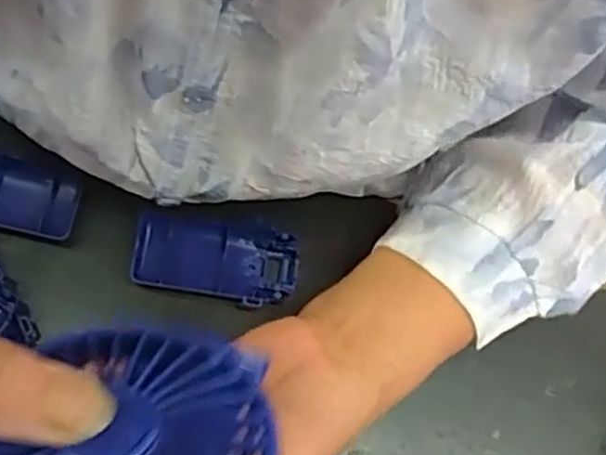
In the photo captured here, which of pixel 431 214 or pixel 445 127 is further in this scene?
pixel 431 214

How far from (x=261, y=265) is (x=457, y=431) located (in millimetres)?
147

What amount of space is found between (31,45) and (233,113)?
94 millimetres

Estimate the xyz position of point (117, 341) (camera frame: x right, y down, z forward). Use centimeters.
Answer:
(-5.6, 3.4, 20.6)

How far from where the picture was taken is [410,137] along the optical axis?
0.980 ft

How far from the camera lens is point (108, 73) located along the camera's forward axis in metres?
0.304

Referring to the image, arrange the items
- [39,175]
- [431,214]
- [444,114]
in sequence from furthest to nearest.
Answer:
[39,175], [431,214], [444,114]

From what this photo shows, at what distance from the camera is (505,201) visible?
35.3 cm

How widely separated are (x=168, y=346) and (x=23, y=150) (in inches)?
10.28

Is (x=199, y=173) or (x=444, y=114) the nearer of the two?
(x=444, y=114)

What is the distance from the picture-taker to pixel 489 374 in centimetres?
43.3

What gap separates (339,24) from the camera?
0.267 m

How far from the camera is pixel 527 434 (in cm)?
42.3

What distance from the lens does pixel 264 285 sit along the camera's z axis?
421 mm

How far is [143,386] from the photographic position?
19.1 cm

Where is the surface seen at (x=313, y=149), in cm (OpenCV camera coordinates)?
(0.3, -3.3, 30.8)

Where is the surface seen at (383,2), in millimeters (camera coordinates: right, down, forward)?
(25, -74, 244)

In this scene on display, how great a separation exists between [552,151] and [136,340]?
8.91 inches

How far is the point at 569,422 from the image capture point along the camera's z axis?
1.410ft

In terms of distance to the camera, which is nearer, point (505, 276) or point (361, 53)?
point (361, 53)

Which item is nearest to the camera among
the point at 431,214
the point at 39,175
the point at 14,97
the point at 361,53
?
the point at 361,53

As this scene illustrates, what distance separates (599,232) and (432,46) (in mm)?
138

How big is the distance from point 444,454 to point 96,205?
0.814 feet
